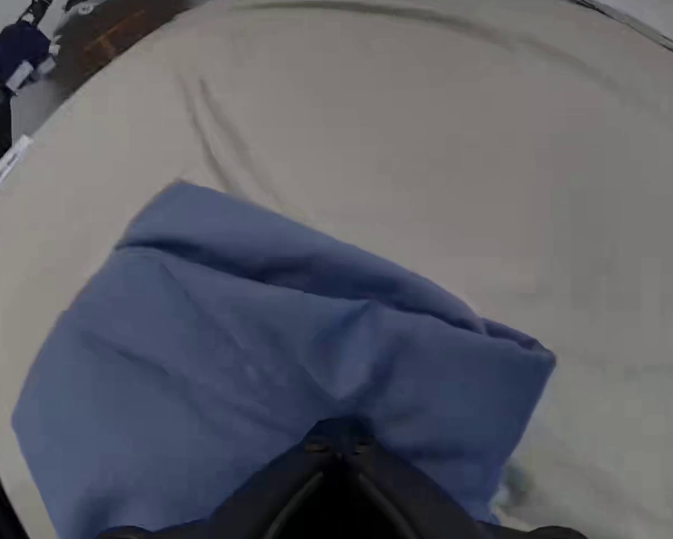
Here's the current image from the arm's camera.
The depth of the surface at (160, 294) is 5.0 inches.
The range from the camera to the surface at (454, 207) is 6.5 inches.
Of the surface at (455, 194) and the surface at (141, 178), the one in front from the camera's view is the surface at (455, 194).
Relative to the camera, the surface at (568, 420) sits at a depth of 4.0 inches.
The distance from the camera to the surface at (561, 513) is 3.2 inches.
